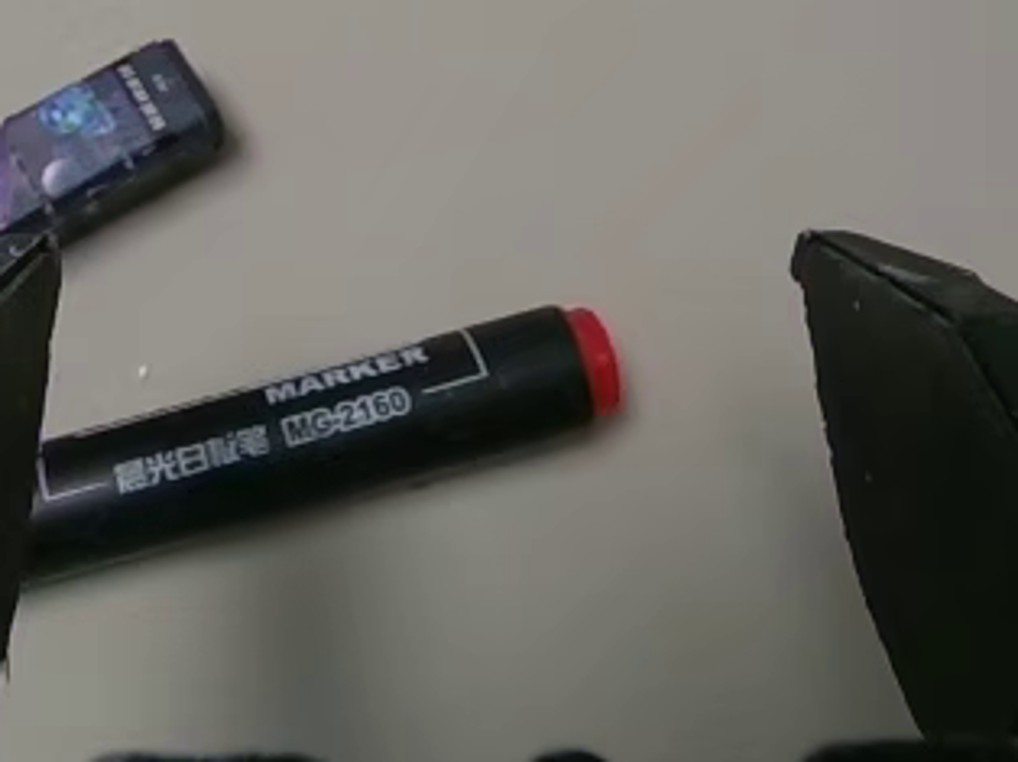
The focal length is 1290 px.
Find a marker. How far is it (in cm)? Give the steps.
Location: (316, 436)
Edges: (297, 377), (330, 499)
Span in the image = sqrt((330 - 297)^2 + (499 - 377)^2) = 126 px
Physical span: about 1.6 cm
Distance from the camera = focal length * physical span / span in the image = 1290 * 1.6 / 126 = 16.4 cm
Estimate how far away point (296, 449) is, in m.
0.168
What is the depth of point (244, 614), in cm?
16.5
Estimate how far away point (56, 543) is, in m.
0.164
